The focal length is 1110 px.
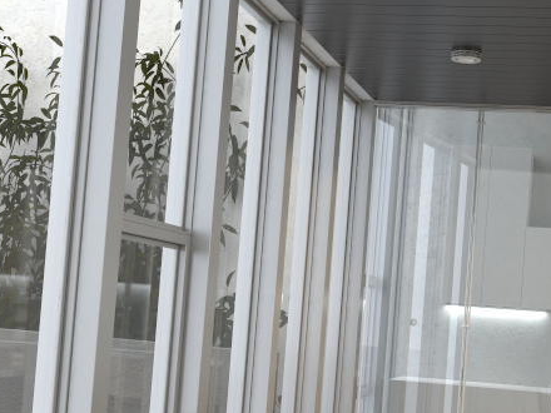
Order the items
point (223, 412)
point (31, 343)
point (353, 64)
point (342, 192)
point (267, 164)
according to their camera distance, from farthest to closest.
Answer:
1. point (342, 192)
2. point (353, 64)
3. point (267, 164)
4. point (223, 412)
5. point (31, 343)

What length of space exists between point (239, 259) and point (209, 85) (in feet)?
3.14

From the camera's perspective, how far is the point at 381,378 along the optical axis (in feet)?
22.5

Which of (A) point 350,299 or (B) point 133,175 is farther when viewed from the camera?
(A) point 350,299

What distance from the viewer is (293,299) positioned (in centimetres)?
592

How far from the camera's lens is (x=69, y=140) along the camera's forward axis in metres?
3.47

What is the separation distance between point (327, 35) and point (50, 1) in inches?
92.9

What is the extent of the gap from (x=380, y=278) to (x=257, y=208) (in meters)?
1.92

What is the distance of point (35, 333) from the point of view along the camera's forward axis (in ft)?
10.9

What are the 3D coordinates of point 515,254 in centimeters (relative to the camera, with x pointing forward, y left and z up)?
(670, -147, -29)

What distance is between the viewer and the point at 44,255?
11.0 feet

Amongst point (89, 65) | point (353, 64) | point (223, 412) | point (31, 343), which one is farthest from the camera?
point (353, 64)

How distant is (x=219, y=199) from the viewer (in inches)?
174

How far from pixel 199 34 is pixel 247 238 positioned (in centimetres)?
108

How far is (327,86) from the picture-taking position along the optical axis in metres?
6.19

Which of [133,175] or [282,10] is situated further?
[282,10]

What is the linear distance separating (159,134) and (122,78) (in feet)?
1.99

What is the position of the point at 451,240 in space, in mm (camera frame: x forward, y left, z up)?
(6808, -1087, -211)

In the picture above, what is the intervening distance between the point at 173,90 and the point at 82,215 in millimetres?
898

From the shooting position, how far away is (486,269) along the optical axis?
6.72 meters

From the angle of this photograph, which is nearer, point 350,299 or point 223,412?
point 223,412

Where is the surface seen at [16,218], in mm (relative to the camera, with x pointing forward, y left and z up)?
(3195, 718, -36)

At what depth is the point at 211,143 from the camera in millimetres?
4388
